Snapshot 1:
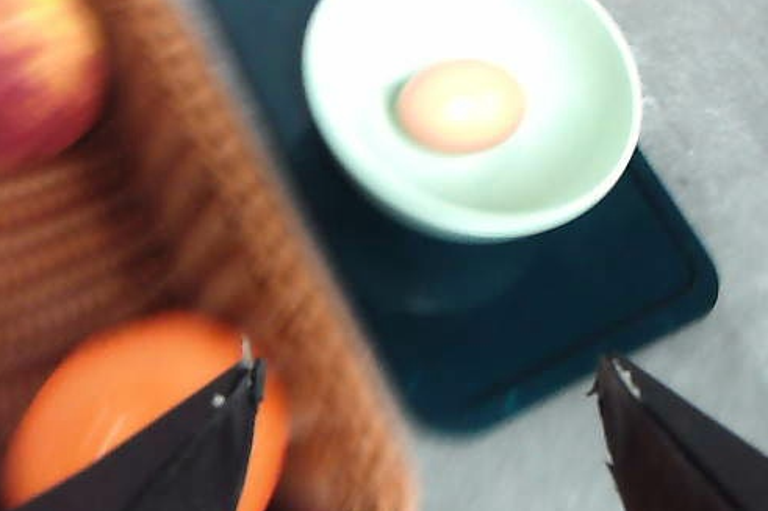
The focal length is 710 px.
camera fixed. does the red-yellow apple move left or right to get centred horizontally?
right
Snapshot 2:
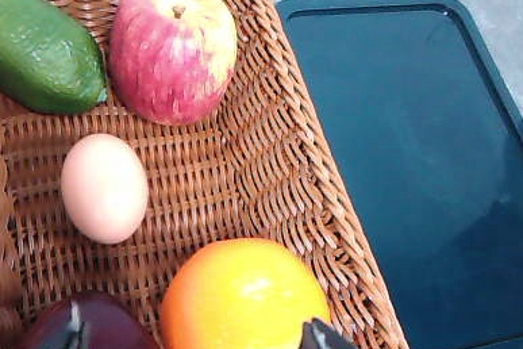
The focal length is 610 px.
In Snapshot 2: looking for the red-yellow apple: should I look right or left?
left
